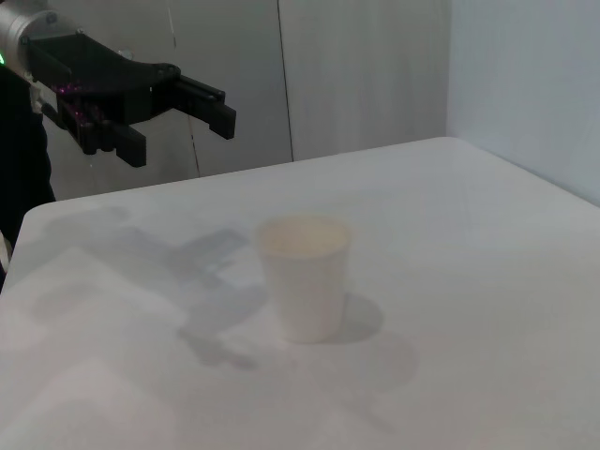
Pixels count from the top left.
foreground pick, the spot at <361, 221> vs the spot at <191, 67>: The spot at <361, 221>.
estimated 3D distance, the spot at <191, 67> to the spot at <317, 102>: 38 cm.
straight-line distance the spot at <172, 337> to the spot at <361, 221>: 24 cm.
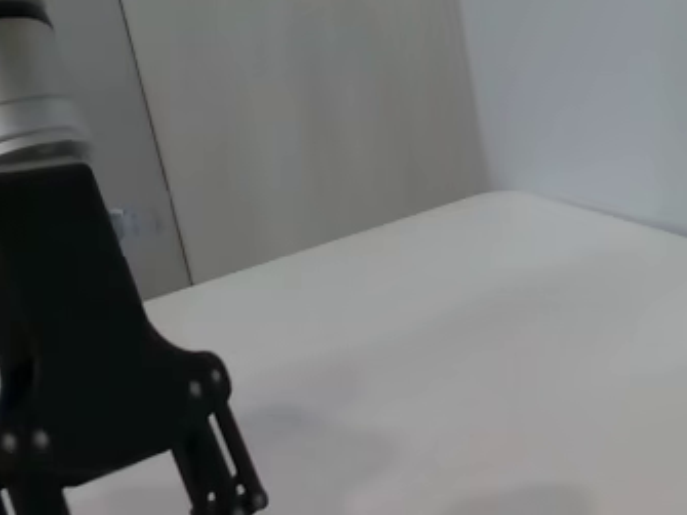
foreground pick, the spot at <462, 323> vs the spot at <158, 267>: The spot at <462, 323>.
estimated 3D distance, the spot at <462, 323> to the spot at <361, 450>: 14 cm.
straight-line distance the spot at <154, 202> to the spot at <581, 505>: 142 cm.
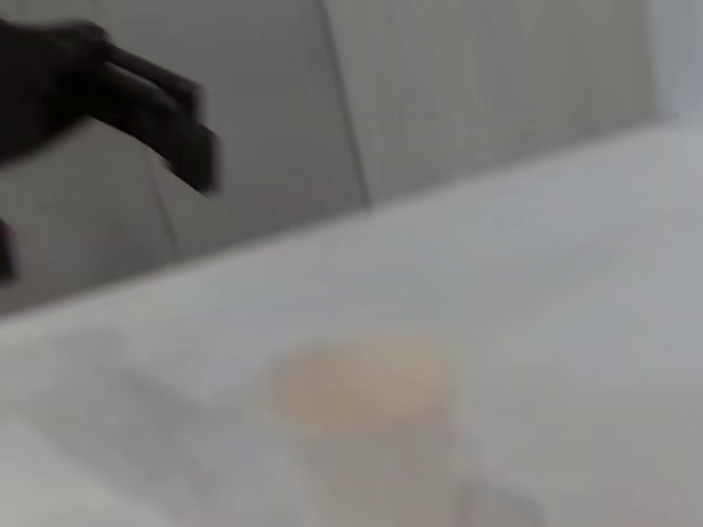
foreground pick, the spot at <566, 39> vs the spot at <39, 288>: The spot at <566, 39>.
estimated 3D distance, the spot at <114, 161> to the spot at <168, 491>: 129 cm.
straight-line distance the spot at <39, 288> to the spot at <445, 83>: 68 cm.
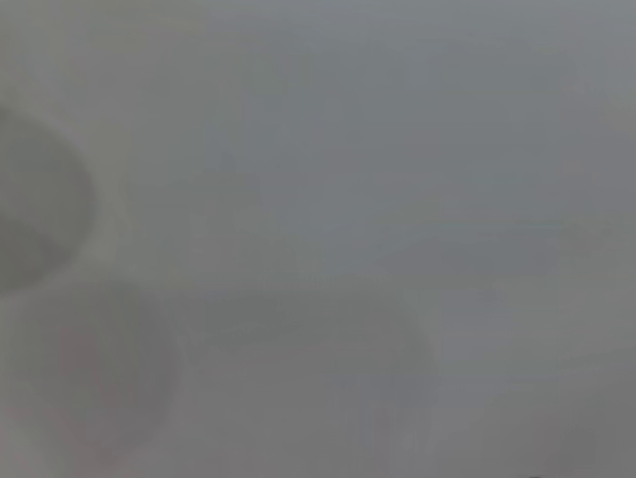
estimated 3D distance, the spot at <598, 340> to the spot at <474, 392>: 4 cm.
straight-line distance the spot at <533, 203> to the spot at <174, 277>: 11 cm.
